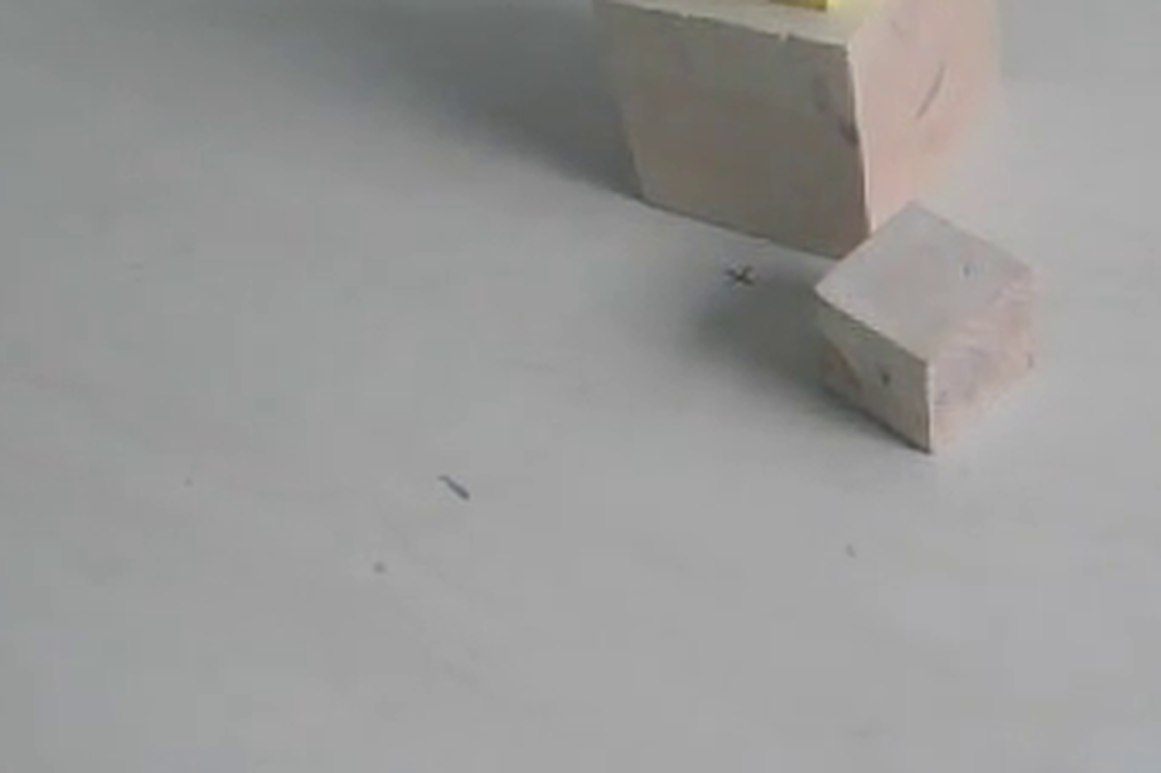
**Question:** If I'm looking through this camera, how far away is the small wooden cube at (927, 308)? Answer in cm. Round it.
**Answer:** 42

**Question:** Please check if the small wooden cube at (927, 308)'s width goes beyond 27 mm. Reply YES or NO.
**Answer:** YES

